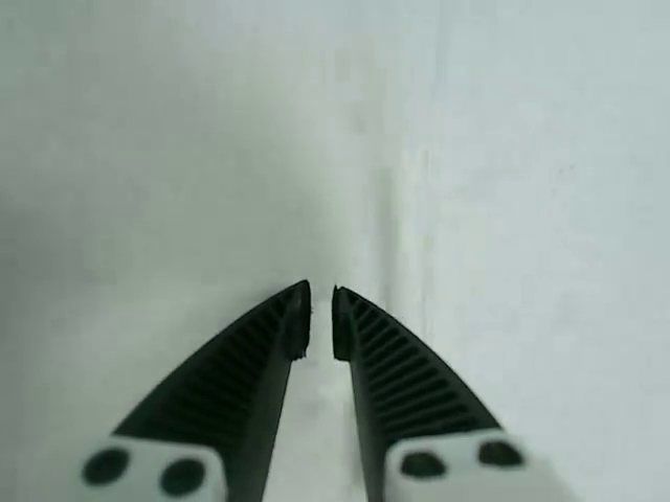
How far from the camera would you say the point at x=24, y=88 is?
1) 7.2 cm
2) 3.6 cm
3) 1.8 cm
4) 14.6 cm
4

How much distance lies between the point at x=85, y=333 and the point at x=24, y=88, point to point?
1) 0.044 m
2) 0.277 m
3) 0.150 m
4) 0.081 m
4

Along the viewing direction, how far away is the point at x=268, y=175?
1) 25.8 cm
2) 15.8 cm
2

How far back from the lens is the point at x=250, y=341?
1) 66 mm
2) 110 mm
2

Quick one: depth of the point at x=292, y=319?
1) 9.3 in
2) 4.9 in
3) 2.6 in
2

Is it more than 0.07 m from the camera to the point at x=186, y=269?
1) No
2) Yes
2

